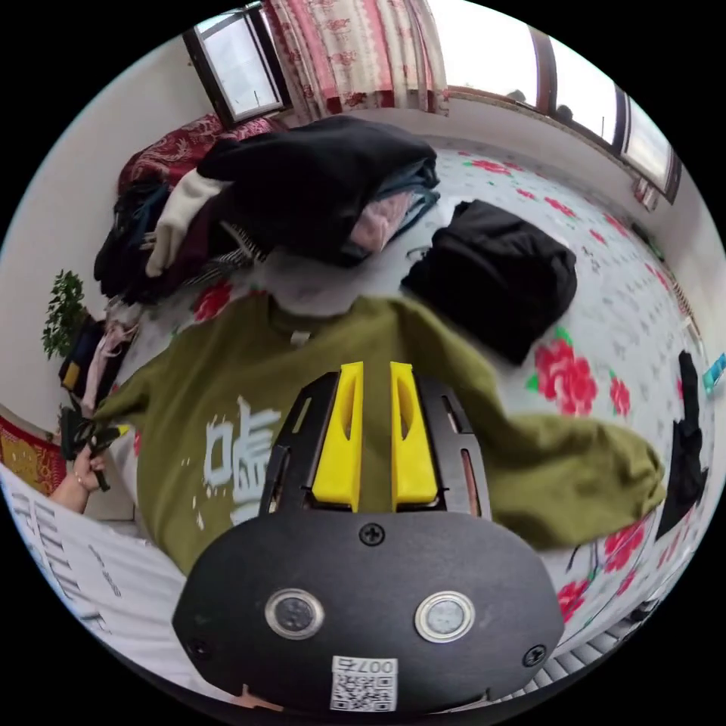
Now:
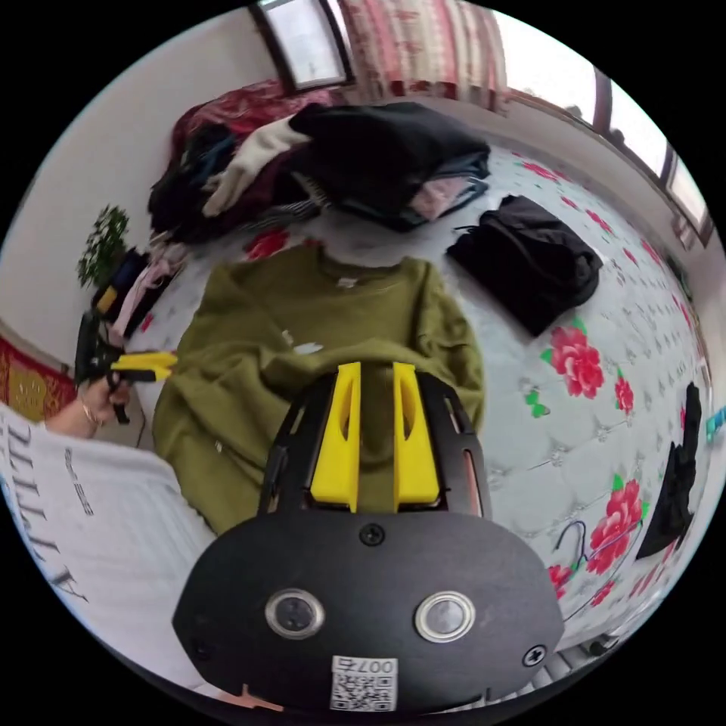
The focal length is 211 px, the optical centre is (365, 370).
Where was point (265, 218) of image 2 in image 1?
[207, 271]
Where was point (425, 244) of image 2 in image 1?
[378, 277]
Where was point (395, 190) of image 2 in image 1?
[329, 227]
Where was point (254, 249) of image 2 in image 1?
[200, 308]
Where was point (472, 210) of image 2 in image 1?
[425, 226]
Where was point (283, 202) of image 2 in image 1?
[220, 253]
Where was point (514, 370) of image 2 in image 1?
hidden
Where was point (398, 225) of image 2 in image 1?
[344, 261]
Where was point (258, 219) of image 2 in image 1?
[201, 273]
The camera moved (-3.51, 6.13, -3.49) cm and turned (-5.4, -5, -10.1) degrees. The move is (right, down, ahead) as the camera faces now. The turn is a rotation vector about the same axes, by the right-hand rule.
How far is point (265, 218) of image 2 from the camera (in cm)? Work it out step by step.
Match in image 1: (207, 271)
Lens distortion: too large to triangulate
Depth ≈ 45.1 cm
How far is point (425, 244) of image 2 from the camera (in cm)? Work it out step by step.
Match in image 1: (378, 277)
Lens distortion: too large to triangulate
Depth ≈ 36.0 cm
